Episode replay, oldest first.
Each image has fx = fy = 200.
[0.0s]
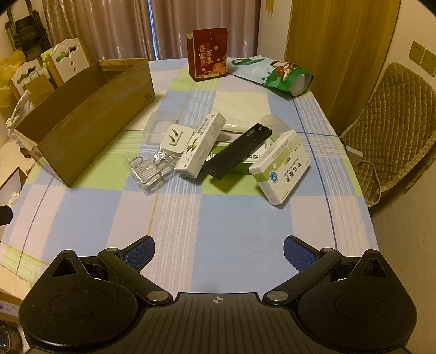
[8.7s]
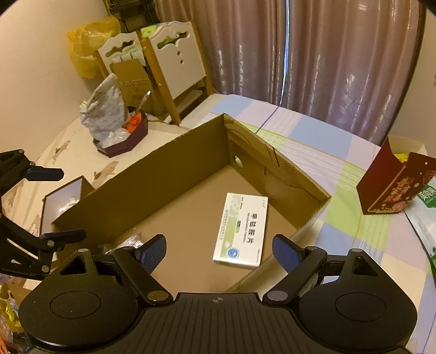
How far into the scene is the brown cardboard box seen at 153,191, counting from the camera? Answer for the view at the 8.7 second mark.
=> 0.333 m.
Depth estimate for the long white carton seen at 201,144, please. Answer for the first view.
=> 0.334 m.
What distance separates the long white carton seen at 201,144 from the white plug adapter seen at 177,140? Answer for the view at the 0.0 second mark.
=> 0.056 m.
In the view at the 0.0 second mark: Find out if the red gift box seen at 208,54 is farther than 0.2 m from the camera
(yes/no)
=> Yes.
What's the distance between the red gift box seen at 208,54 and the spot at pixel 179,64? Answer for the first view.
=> 0.209 m.
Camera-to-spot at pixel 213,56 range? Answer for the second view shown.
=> 1.317 m.
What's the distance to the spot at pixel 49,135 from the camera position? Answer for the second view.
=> 1.054 m.
